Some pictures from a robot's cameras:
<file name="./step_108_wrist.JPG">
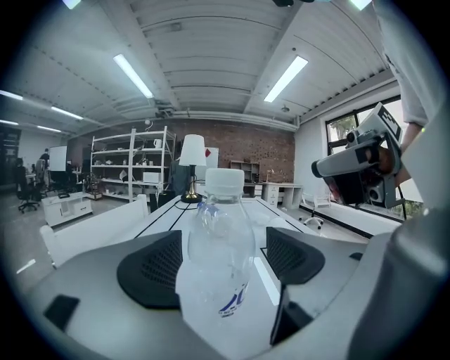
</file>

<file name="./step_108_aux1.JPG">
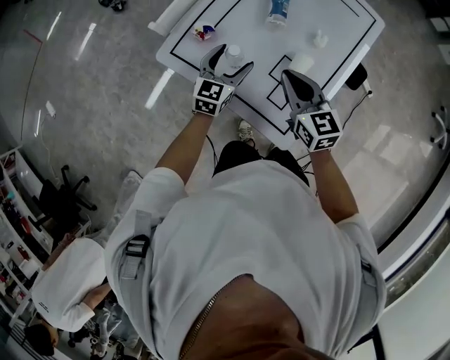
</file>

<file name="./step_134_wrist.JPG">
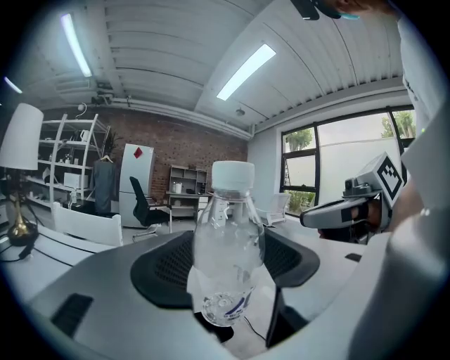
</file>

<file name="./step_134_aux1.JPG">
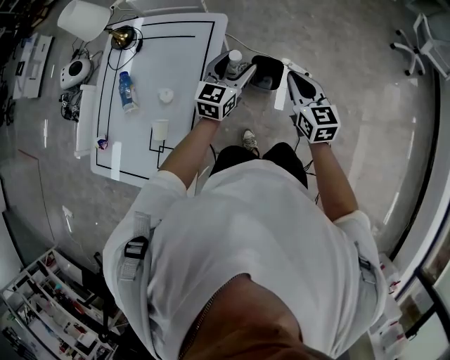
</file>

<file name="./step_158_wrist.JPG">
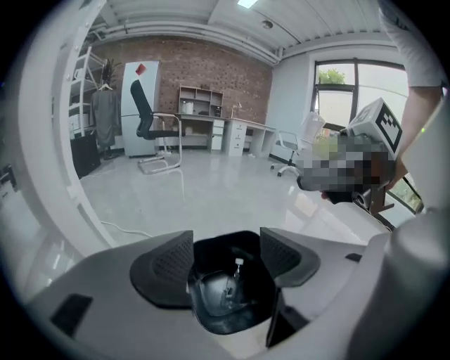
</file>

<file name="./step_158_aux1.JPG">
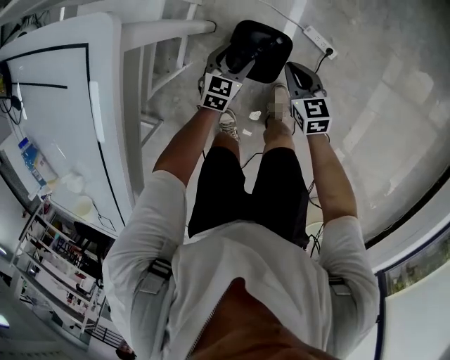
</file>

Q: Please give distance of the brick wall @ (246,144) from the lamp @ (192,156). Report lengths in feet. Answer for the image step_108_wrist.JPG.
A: 9.3 ft
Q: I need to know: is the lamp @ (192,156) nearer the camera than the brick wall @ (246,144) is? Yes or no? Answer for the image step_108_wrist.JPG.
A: Yes
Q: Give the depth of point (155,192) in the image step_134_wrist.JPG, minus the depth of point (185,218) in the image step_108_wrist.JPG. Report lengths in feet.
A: 5.9 ft
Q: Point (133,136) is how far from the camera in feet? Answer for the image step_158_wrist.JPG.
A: 4.2 ft
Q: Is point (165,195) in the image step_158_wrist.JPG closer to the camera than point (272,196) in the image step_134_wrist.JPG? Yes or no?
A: Yes
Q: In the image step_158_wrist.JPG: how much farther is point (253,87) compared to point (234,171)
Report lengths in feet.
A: 2.3 ft
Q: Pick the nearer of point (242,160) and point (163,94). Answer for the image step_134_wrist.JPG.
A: Point (163,94)
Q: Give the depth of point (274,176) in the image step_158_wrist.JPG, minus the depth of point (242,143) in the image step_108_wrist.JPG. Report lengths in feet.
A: -5.3 ft
